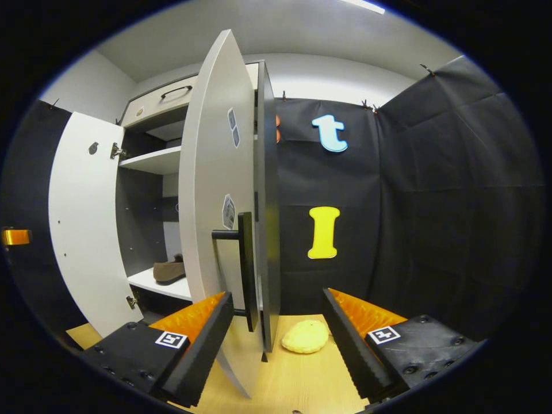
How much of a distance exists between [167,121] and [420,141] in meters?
1.151

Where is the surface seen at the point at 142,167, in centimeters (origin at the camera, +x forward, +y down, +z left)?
(51.8, -16.8, 48.2)

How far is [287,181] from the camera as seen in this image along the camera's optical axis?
96.2cm

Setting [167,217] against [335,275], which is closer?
[167,217]

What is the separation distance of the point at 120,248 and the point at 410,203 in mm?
1275

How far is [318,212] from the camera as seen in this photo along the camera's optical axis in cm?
95.3

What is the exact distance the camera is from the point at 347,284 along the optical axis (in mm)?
943

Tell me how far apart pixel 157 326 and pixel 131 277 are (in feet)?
1.999

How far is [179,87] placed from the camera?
409 mm

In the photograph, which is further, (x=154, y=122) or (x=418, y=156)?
(x=418, y=156)

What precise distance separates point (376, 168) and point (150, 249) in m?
1.254

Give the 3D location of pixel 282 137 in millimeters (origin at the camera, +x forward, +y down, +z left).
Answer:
(969, -450, -35)

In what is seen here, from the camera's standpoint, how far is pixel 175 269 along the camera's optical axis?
19.46 inches

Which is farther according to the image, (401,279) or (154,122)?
(401,279)

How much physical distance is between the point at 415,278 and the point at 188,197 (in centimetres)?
103.2

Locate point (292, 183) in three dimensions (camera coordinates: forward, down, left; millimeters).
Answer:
(961, -140, -90)

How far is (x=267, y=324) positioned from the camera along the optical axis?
0.364 m

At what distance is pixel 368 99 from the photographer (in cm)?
100.1

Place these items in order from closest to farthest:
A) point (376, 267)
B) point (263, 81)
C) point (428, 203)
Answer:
point (263, 81)
point (428, 203)
point (376, 267)

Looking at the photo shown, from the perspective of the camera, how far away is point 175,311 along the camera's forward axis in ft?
1.739

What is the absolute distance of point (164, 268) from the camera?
45.9 centimetres

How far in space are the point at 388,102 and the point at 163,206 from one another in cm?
147.9

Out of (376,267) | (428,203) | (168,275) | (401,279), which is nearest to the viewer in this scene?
(168,275)
